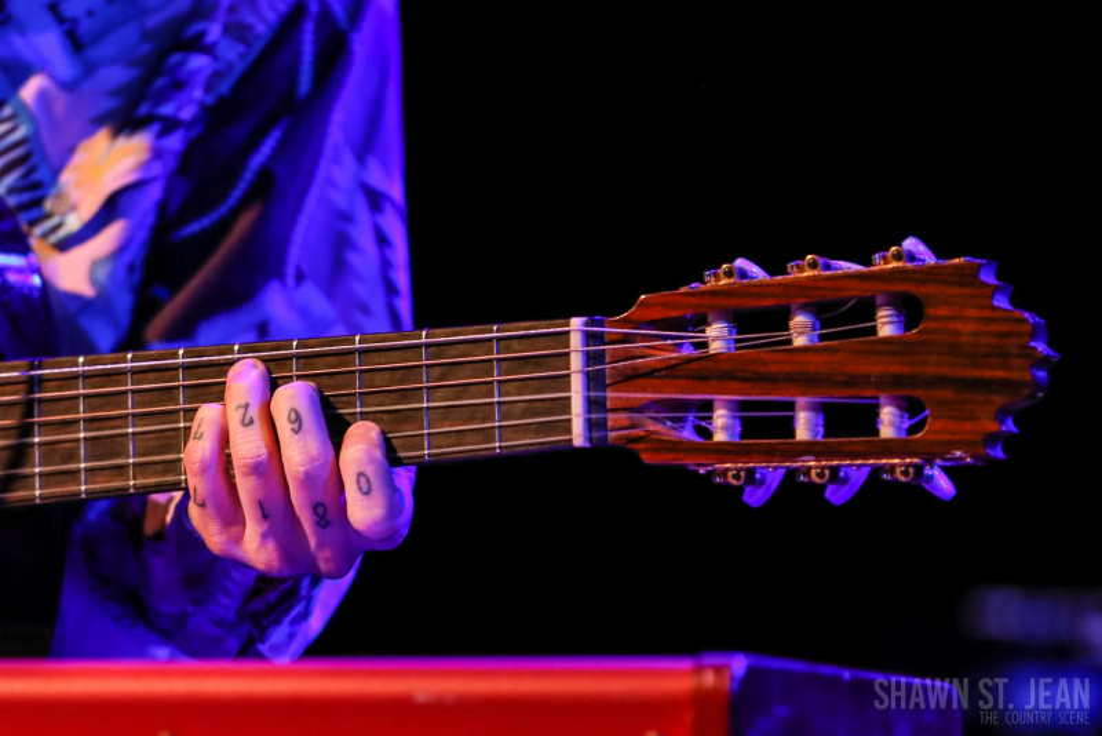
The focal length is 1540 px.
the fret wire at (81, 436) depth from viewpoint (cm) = 71
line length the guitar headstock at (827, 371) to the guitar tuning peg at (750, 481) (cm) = 5
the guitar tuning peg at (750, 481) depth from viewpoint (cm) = 60
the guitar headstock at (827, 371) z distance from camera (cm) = 59
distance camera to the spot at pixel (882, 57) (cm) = 80
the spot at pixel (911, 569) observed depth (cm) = 82
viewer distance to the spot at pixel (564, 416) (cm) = 62
